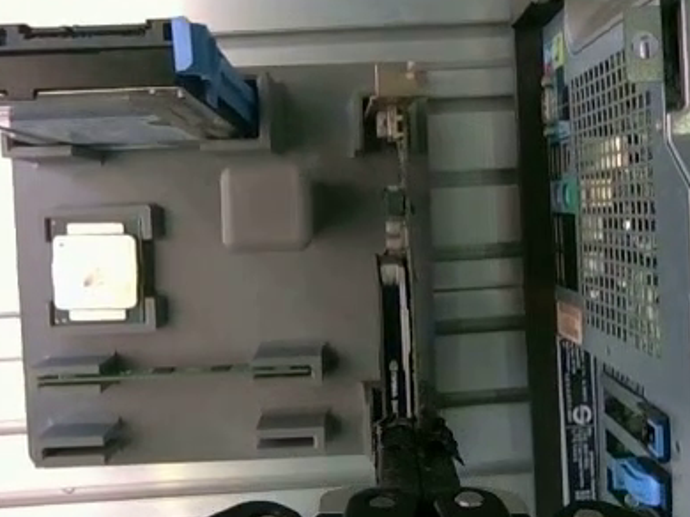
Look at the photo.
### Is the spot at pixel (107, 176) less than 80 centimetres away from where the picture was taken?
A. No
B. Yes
B

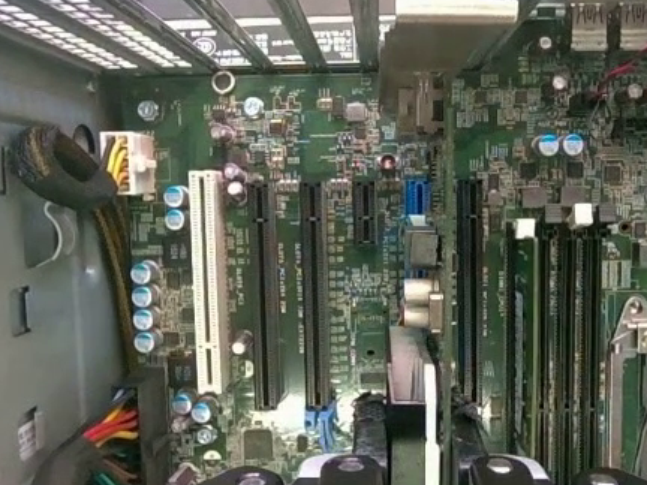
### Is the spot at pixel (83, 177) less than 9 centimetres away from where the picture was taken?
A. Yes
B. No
B

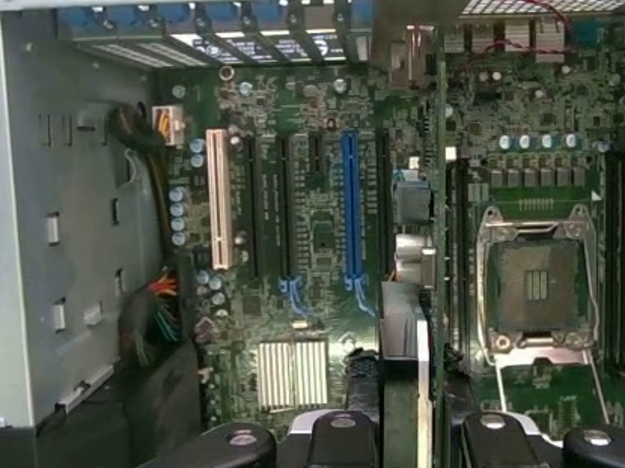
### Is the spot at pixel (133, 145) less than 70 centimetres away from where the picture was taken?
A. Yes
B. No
A

